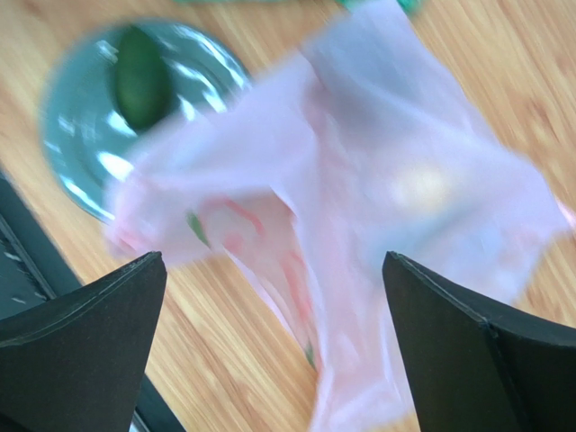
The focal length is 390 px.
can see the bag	Yep
